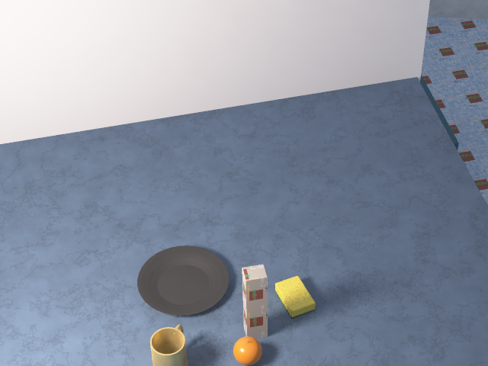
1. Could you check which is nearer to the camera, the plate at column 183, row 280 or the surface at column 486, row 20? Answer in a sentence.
The plate at column 183, row 280 sits closer.
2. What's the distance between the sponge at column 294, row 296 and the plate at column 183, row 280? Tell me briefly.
Around 0.28 m.
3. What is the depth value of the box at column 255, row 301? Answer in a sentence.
The camera is 2.44 m from the box at column 255, row 301.
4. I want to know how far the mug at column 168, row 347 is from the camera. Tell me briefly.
2.47 m.
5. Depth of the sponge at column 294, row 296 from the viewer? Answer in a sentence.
That's 2.58 m.
